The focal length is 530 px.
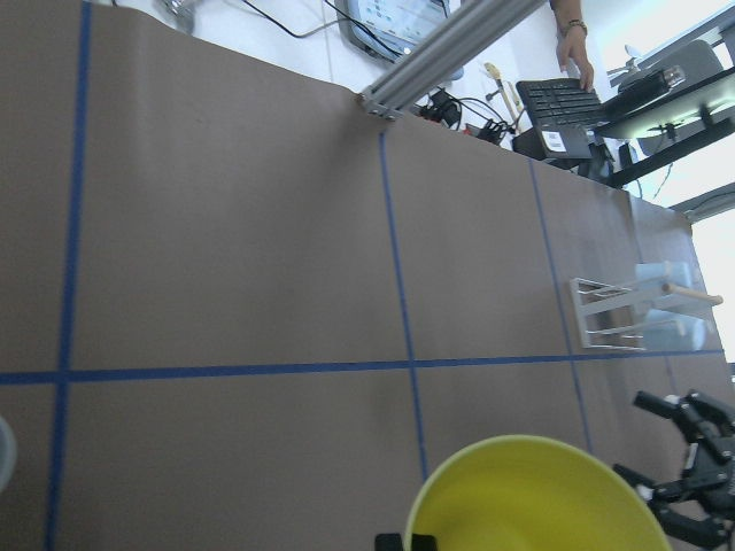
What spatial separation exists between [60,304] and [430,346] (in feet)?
1.462

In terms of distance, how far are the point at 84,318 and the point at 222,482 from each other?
0.194 metres

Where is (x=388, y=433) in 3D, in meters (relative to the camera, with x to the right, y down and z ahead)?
(0.025, 0.185, 0.637)

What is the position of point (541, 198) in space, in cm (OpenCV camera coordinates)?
(33.7, -15.7, 103.9)

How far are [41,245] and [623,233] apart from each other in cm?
116.8

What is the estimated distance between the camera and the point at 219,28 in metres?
0.789

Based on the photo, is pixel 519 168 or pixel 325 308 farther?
pixel 519 168

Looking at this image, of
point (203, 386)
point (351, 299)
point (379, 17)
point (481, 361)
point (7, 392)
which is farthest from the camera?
point (379, 17)

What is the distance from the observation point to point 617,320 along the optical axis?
1092mm

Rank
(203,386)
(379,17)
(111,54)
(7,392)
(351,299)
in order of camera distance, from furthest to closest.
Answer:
1. (379,17)
2. (351,299)
3. (111,54)
4. (203,386)
5. (7,392)

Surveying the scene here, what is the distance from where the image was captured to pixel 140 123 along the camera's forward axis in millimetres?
552

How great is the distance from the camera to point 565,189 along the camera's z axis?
3.648 feet

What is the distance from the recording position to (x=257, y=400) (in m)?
0.544

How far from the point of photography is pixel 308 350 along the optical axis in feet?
1.968

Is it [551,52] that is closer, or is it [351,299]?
[351,299]

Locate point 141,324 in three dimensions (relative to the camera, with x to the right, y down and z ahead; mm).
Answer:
(-209, 42, 494)

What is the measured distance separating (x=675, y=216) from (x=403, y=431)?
1.235 m

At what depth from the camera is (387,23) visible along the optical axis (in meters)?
1.018

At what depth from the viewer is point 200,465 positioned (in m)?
0.489

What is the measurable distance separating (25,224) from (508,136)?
103.6 centimetres

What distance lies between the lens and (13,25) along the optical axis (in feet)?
1.637

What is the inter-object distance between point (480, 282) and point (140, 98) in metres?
0.537

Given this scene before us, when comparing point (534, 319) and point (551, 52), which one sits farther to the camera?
point (551, 52)
